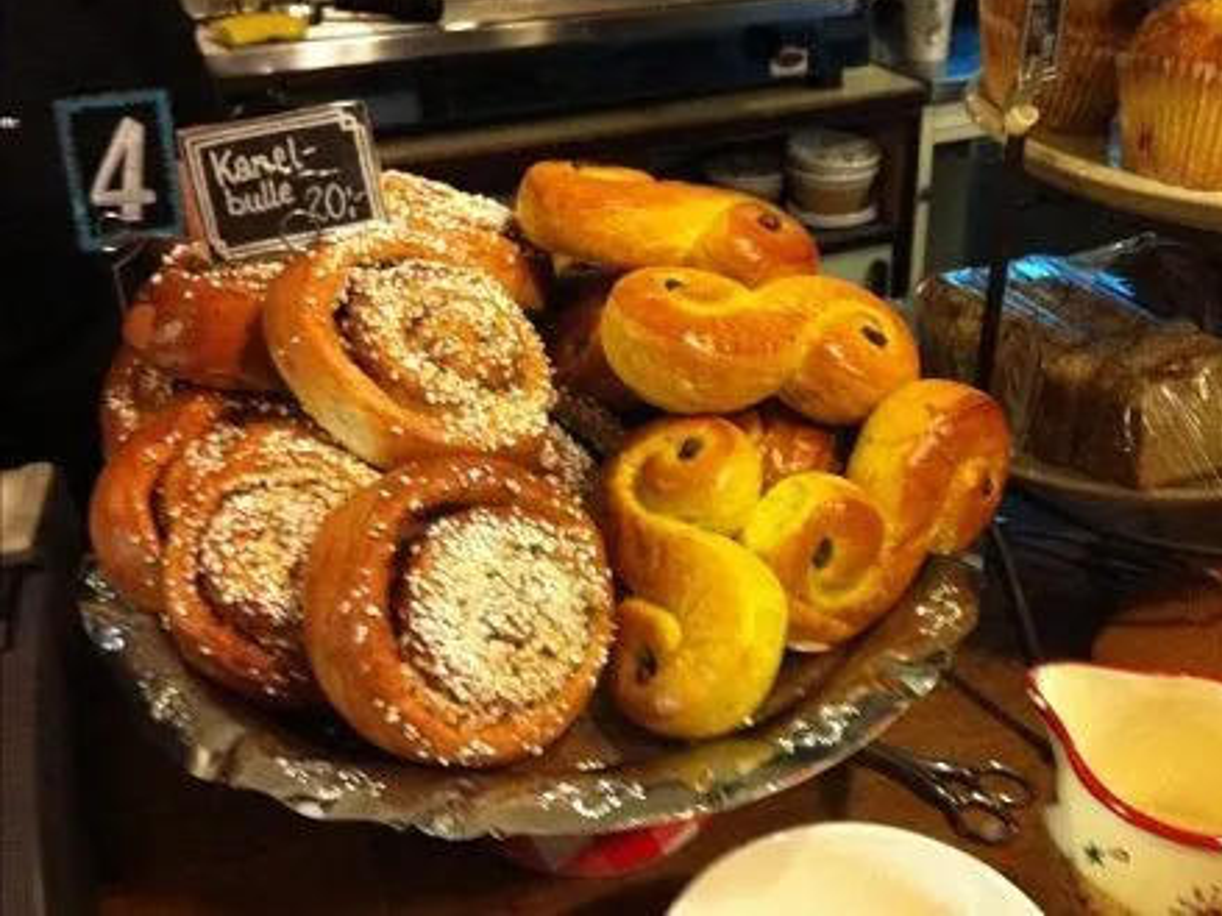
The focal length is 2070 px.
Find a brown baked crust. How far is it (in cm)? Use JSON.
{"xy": [755, 343], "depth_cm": 76.5}
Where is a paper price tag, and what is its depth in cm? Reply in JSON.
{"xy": [282, 179], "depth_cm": 81.0}
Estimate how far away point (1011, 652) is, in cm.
90.9
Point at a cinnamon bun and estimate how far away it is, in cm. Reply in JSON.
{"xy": [457, 611], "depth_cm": 70.6}
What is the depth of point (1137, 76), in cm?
87.8
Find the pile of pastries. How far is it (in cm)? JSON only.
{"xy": [466, 488], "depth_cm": 72.9}
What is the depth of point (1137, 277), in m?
1.001
